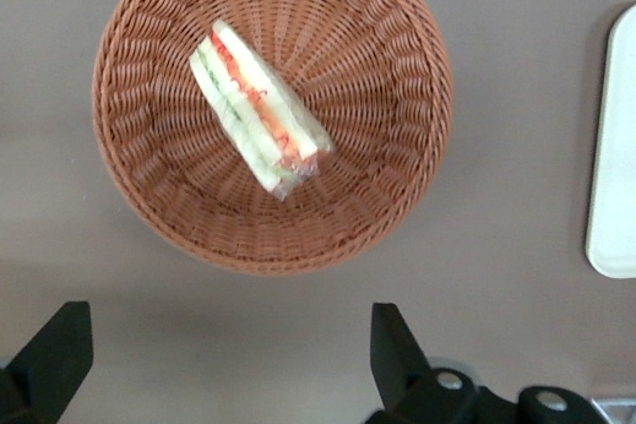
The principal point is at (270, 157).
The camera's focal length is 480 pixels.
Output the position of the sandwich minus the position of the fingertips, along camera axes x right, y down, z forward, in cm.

(0.4, -8.6, 17.8)

